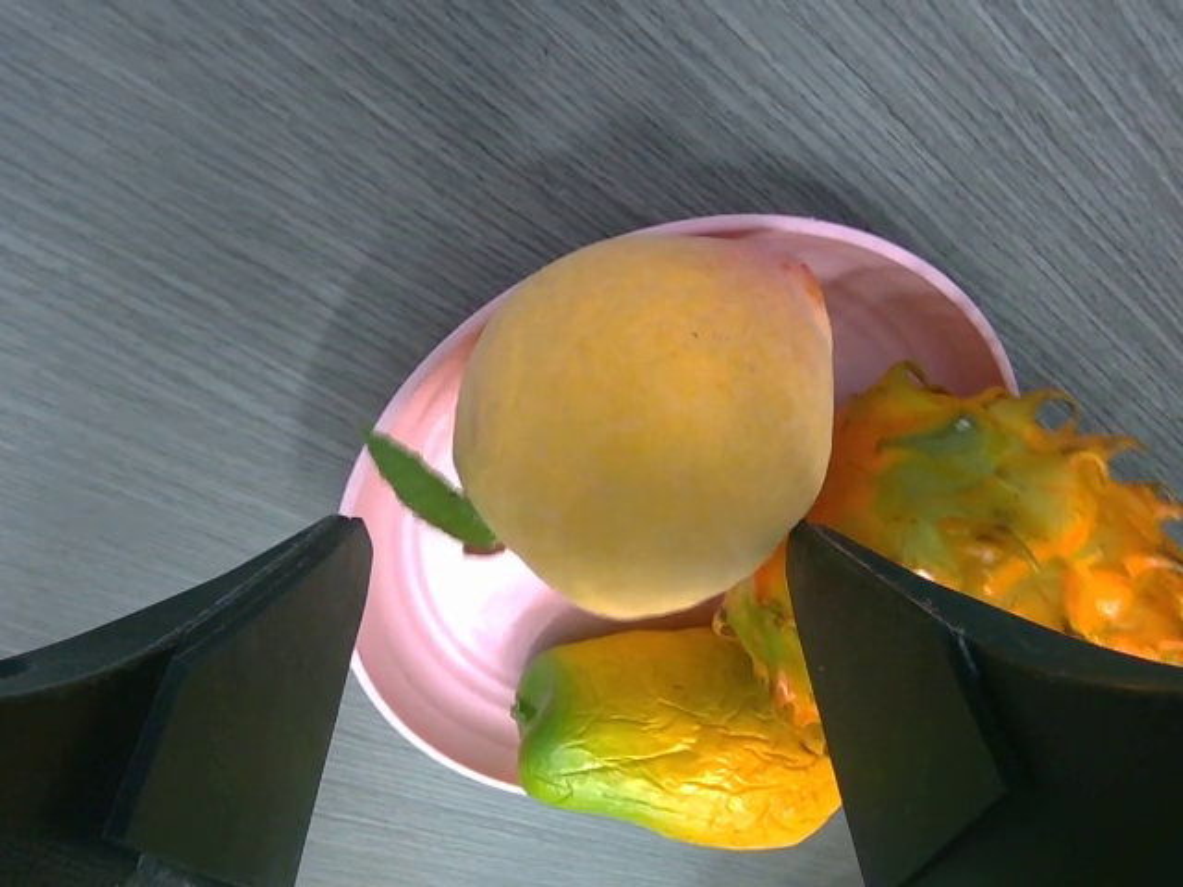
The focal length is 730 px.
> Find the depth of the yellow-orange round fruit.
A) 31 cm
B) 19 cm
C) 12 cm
C) 12 cm
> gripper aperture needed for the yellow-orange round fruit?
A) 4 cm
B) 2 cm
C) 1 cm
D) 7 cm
D) 7 cm
